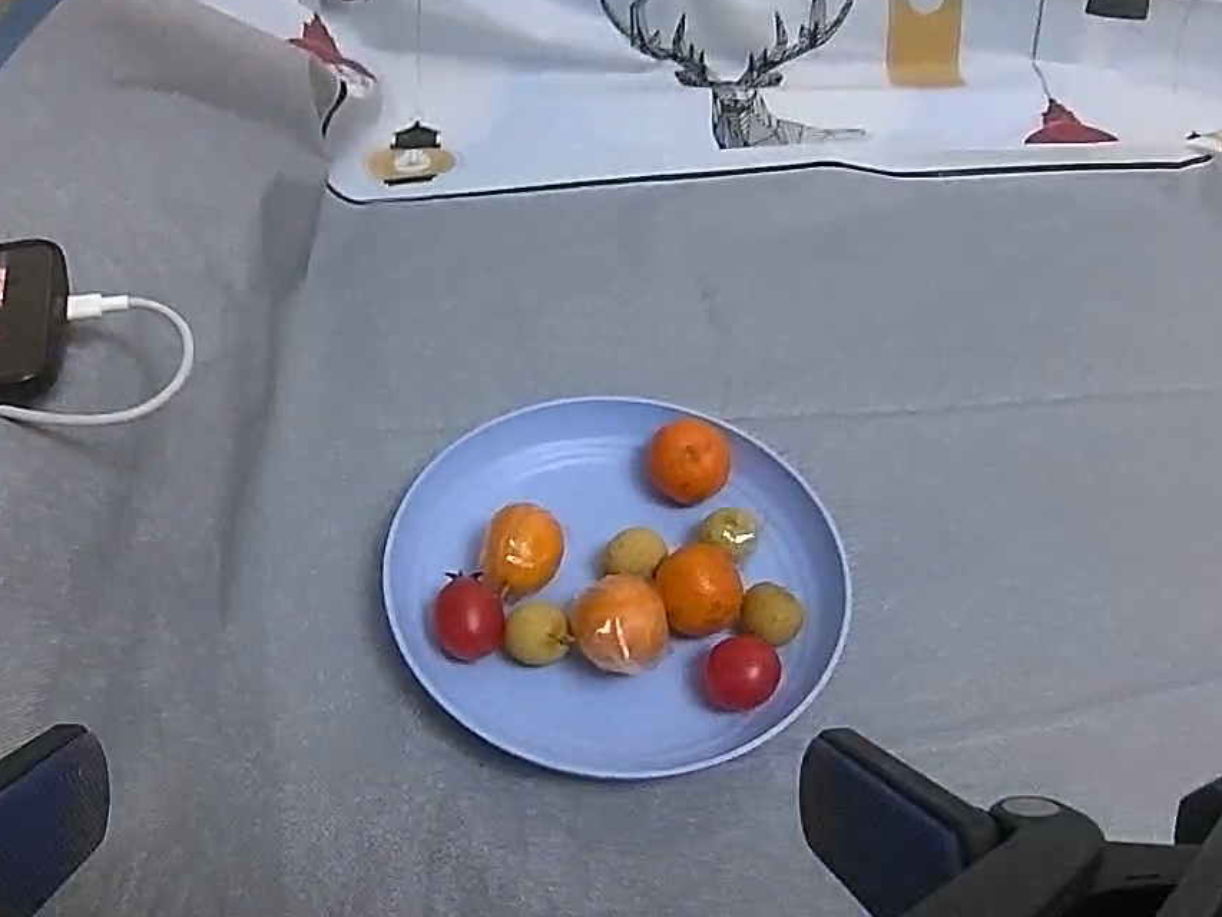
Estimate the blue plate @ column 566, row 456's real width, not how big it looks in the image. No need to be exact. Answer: 20 cm
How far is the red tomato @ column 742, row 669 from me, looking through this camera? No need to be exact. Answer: 41 cm
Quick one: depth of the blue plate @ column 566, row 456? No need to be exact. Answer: 50 cm
